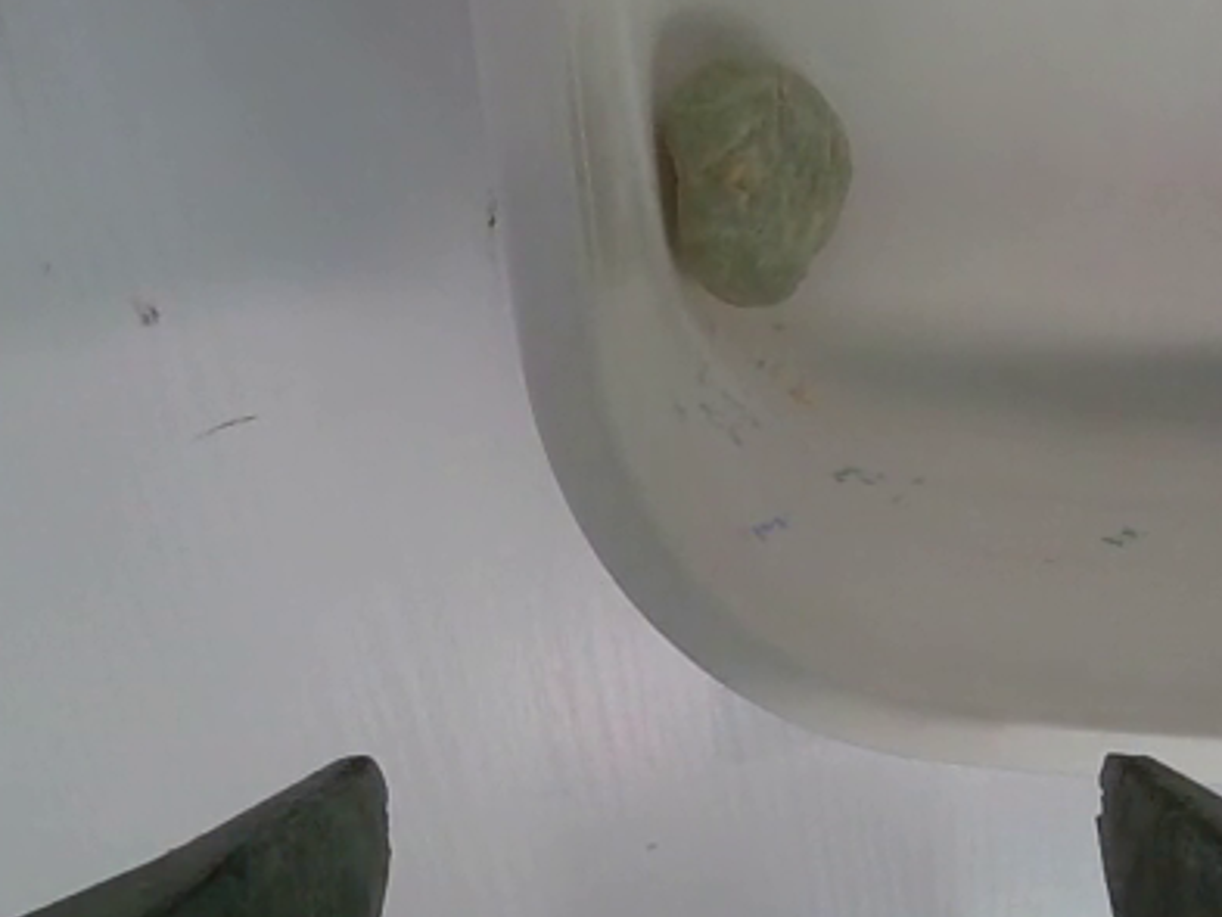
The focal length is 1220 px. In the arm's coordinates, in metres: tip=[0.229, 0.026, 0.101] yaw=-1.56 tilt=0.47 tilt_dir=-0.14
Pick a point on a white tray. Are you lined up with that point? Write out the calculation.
White tray: at (1217, 153)
Where the gripper would land: (710, 548)
Offset right in the image ≈ 0.089 m
Offset up in the image ≈ 0.069 m
Image right, in the arm's axes = (cos(yaw), sin(yaw)) = (cos(-1.56), sin(-1.56)) = (0.011, -1.000)
Image up, in the arm's axes = (-sin(yaw), cos(yaw)) = (1.000, 0.011)
Move = offset right · image right + offset up · image up = 0.089 · (0.011, -1.000) + 0.069 · (1.000, 0.011) = (0.070, -0.088) m
Goal = tip + move = (0.229, 0.026) + (0.070, -0.088) = (0.299, -0.062) m
Length of the move = √(0.070² + (-0.088)²) = 0.112 m
Lined up (within 0.02 m)? 0.112 ≥ 0.02, so no
